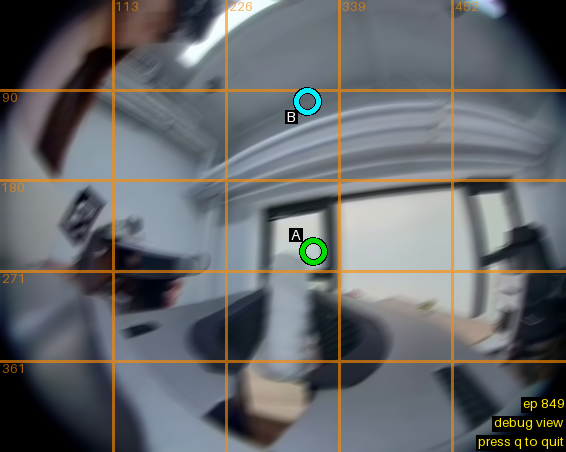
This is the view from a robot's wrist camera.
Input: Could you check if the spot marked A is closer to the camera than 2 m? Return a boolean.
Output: true
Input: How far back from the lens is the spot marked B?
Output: Looks like 1.56 m.
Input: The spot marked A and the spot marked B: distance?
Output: roughly 2.16 m
